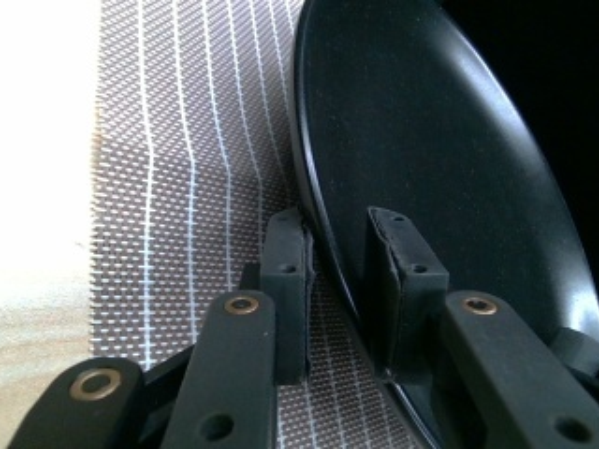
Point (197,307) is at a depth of 114 millimeters.
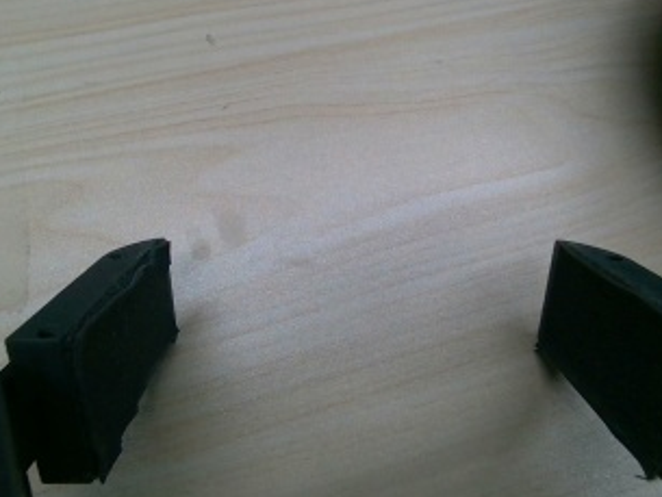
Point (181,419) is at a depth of 97 millimeters.
